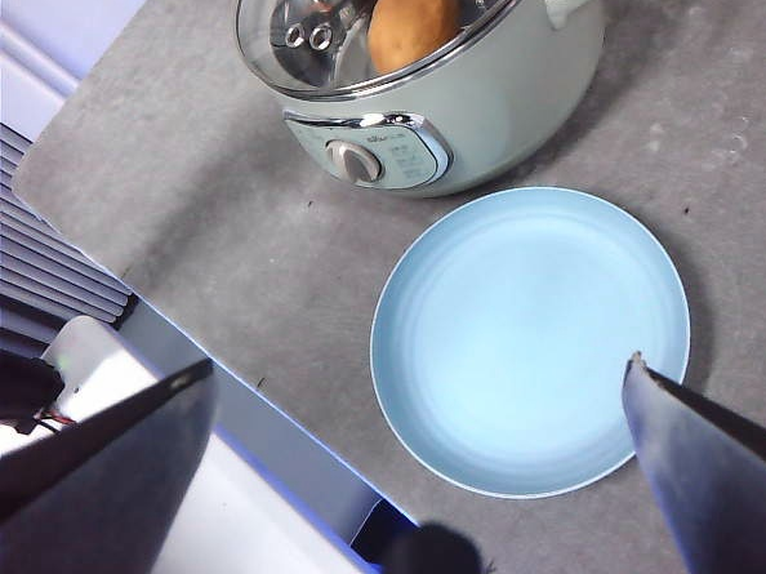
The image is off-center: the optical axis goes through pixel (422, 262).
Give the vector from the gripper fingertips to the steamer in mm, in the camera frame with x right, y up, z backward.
43, 115, -236
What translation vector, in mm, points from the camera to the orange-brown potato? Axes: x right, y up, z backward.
-6, 172, -404
